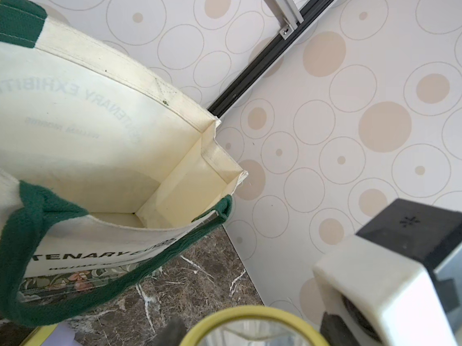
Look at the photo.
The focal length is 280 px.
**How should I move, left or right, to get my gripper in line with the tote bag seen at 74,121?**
My answer: left.

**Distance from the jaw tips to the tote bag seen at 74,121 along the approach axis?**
It's 263 millimetres.

